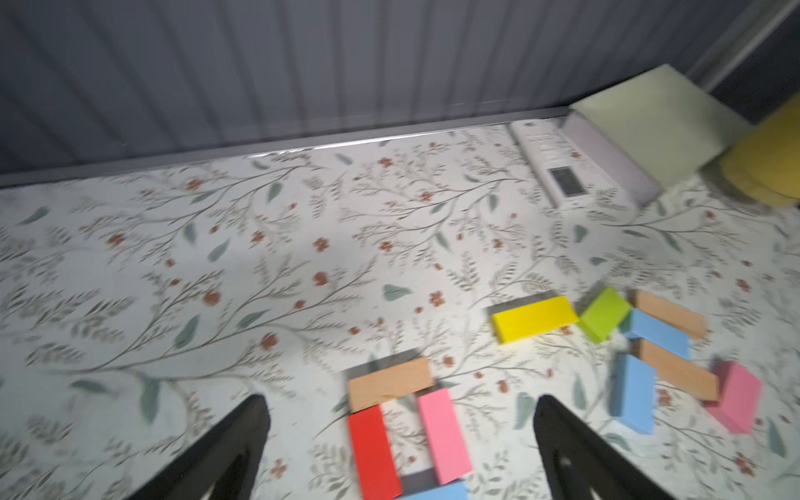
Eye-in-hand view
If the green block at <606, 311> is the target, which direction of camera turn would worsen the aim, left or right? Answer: Left
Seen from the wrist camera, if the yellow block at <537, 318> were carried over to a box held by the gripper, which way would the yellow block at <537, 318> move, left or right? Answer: Left
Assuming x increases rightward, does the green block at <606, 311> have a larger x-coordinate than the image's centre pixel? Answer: Yes
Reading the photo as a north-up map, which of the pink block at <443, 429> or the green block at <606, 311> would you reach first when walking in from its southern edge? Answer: The pink block
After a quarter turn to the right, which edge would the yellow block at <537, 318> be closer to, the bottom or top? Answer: Bottom
